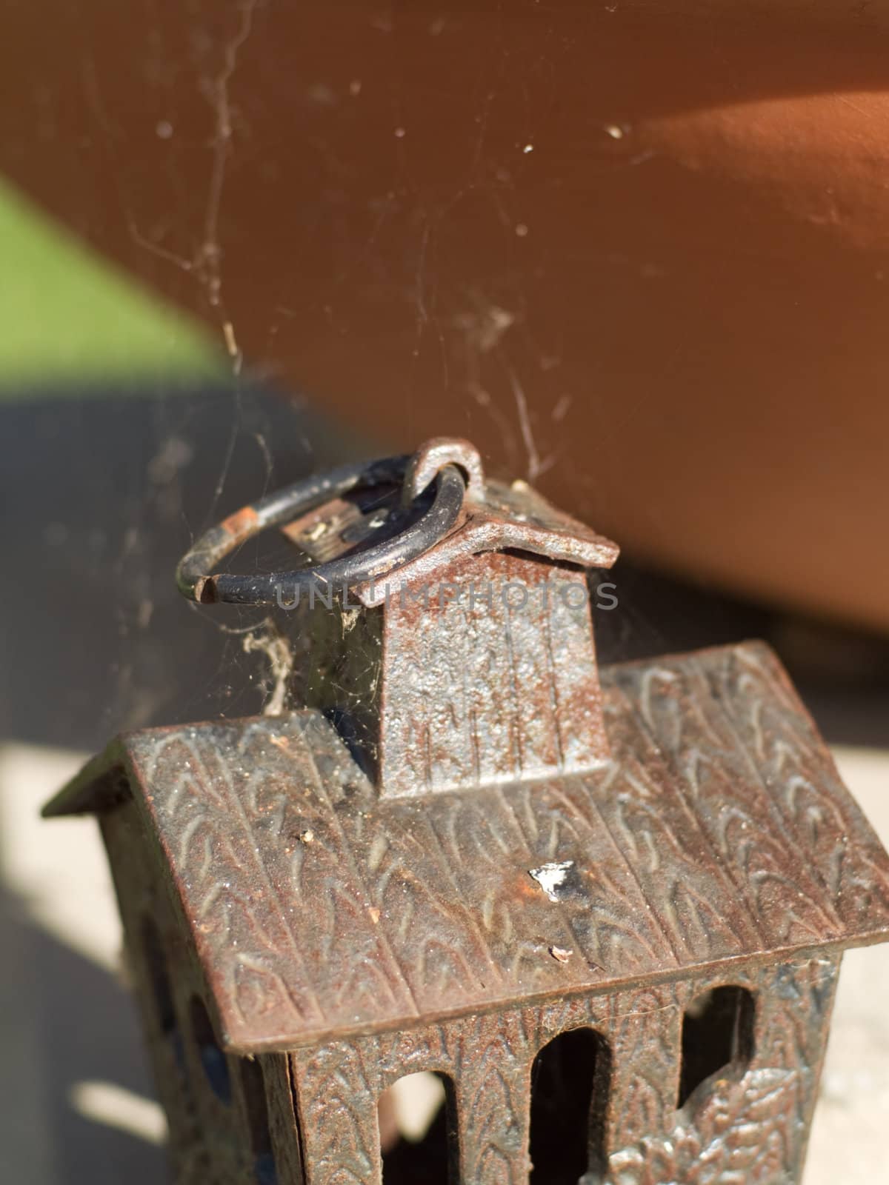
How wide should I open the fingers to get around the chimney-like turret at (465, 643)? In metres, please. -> 0.032 m.
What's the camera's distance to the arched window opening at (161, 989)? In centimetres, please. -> 26.7 cm.
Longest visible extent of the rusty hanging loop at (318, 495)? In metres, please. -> 0.035 m.
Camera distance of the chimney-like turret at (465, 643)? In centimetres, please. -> 22.2 cm.
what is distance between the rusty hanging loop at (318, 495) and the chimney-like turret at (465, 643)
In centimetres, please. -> 2.9 cm.
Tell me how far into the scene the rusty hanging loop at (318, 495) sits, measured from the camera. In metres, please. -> 0.239 m.
